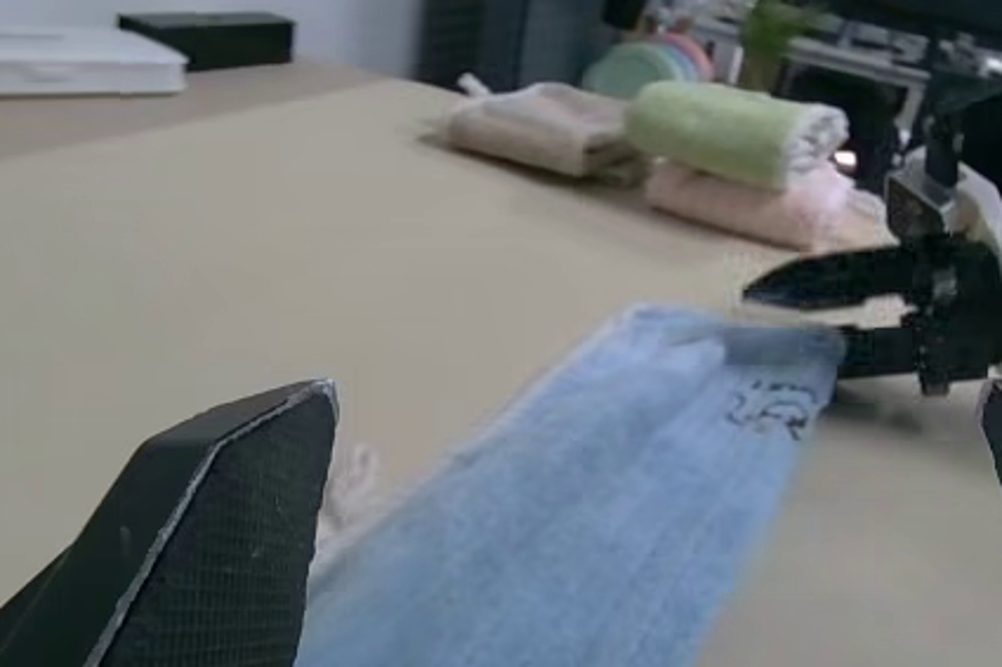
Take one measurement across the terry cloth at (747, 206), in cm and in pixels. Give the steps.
Actual size ≈ 13.7 cm
Endpoints: (648, 203), (844, 209)
Size in pixels = sqrt((844 - 648)^2 + (209 - 203)^2) = 196 px
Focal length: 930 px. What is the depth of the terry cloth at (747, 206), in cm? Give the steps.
Depth = focal length * actual size / size in pixels = 930 * 13.7 / 196 = 65.0 cm
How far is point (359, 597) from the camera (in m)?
0.220
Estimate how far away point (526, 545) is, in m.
0.255
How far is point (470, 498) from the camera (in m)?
0.265
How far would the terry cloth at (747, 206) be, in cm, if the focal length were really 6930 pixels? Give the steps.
Depth = focal length * actual size / size in pixels = 6930 * 13.7 / 196 = 484.4 cm
